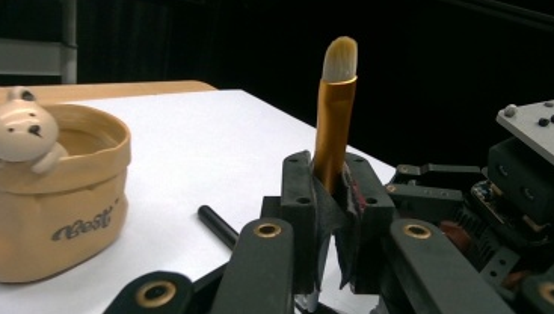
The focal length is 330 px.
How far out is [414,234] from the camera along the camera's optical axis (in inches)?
2.70

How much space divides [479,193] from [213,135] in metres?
0.311

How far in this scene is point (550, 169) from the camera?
151 millimetres

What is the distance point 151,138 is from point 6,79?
4.826 ft

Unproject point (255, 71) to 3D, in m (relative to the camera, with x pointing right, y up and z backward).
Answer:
(-0.092, 0.377, -1.467)

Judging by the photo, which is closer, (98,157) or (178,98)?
(98,157)

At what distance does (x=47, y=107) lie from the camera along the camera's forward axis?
0.676 ft

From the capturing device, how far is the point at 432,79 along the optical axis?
0.985 metres

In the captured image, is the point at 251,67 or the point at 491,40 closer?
the point at 491,40

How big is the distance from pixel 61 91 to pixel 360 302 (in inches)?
17.80

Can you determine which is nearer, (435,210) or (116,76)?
(435,210)

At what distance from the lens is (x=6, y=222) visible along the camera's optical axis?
164mm

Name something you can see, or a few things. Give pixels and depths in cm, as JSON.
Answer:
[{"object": "slim brush", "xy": [335, 112], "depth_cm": 8.8}, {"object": "tan pot", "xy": [44, 203], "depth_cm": 16.6}]

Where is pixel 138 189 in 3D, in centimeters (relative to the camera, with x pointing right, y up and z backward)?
(-11.8, -2.8, -28.3)

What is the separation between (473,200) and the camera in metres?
0.191

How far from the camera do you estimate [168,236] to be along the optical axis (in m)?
0.246

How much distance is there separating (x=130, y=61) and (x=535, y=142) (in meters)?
2.243

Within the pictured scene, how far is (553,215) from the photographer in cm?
15.3
